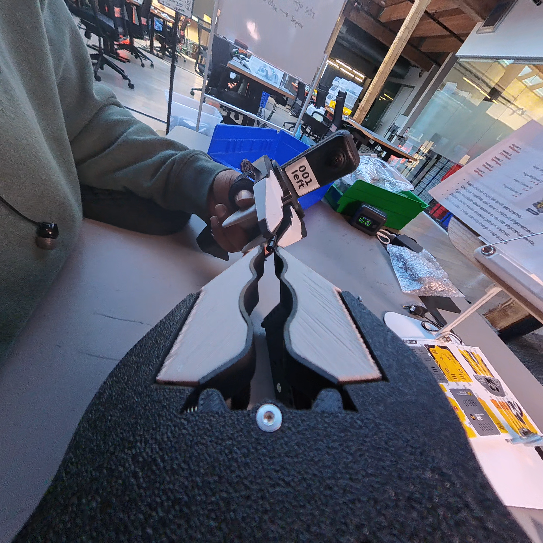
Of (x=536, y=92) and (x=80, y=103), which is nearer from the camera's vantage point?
(x=80, y=103)

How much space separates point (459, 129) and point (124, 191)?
640.6 cm

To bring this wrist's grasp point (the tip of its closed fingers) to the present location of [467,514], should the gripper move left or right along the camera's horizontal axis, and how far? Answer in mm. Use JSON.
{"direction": "right", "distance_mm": 34}

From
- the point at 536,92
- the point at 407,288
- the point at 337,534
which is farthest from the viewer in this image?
the point at 536,92

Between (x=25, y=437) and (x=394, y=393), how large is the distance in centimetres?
21.4

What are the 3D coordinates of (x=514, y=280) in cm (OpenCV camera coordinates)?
(23.9, 0.9, 22.4)

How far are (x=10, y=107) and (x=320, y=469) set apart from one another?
0.890 feet

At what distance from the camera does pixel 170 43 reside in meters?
4.581

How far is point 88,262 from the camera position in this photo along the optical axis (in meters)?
0.242

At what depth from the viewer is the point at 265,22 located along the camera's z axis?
5.840ft

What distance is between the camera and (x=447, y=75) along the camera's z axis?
4844mm

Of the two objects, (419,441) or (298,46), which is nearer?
(419,441)

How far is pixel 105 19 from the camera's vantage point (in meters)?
2.520

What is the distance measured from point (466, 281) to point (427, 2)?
4.469 m

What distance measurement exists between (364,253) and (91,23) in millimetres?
4003

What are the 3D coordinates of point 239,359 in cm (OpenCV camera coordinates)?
(-1.0, 2.7, 6.9)

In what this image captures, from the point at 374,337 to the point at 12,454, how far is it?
0.703ft

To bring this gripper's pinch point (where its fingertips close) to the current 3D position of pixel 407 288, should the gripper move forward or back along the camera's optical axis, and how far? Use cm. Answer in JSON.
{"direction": "forward", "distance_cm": 30.4}

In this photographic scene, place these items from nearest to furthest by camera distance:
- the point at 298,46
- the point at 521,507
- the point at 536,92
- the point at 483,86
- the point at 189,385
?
the point at 189,385
the point at 521,507
the point at 298,46
the point at 536,92
the point at 483,86

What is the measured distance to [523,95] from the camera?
391.2cm

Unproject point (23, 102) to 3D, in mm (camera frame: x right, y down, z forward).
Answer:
(-189, -129, 174)

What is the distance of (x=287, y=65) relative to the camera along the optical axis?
199.3 cm

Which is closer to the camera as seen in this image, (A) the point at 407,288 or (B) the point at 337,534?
(B) the point at 337,534

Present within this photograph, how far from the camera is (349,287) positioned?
396 millimetres

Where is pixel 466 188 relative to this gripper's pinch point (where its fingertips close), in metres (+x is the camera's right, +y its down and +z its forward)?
(0.254, -0.094, 0.144)

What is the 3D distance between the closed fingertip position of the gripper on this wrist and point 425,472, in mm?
125

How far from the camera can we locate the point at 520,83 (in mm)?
3952
